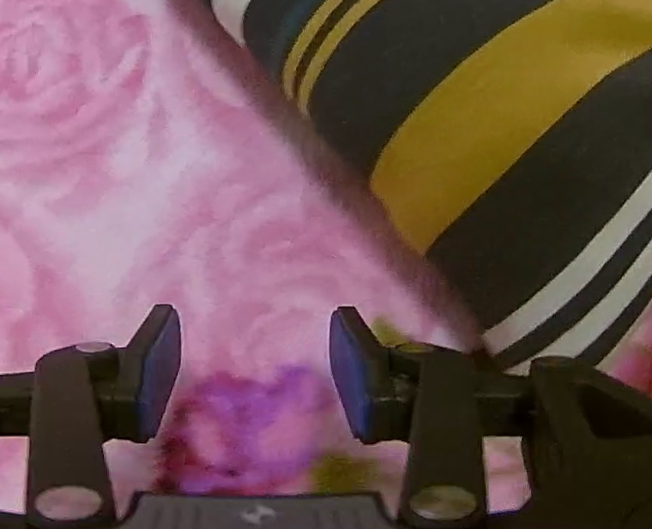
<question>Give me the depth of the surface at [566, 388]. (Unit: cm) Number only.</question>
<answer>9</answer>
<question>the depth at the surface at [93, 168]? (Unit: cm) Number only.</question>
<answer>20</answer>
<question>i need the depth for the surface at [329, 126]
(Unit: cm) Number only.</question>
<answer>19</answer>
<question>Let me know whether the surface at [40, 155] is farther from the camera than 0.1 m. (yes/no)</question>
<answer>yes</answer>
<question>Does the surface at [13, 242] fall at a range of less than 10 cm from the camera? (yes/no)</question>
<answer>no</answer>
